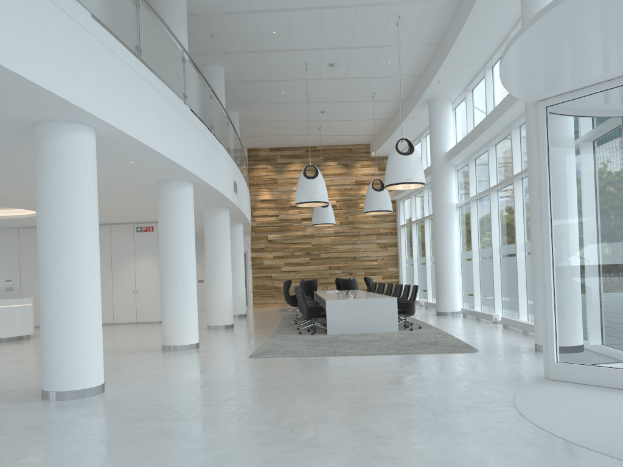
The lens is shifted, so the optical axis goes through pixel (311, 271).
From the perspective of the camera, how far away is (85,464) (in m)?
3.81

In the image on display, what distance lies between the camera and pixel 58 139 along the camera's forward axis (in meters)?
5.97

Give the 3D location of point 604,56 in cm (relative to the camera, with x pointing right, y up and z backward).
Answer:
(262, 192, -483)

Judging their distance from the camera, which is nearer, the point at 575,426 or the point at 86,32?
the point at 575,426

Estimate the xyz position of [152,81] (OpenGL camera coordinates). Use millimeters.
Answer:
(-2211, 2637, -7498)

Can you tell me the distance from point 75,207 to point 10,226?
1213cm

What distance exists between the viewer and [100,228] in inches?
648

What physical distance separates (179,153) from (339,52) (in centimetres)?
647

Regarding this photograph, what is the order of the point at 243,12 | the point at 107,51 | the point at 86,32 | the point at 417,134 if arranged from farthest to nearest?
the point at 417,134 > the point at 243,12 > the point at 107,51 > the point at 86,32

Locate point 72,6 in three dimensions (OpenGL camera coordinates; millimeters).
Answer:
(-2442, 2699, -5516)

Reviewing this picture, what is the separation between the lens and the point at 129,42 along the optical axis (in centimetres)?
692

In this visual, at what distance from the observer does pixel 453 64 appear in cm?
1282

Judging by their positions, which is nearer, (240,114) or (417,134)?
(240,114)

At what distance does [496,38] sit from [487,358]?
24.3 ft

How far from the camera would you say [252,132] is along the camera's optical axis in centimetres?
2020

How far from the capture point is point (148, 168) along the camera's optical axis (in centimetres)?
873

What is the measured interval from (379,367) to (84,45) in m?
5.20

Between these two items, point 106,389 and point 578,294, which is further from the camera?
point 106,389

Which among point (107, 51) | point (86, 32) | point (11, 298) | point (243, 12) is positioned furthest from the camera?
point (11, 298)

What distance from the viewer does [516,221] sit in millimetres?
11250

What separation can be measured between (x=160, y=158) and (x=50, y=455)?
5029 millimetres

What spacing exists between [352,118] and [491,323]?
9.49m

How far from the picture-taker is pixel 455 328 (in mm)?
11706
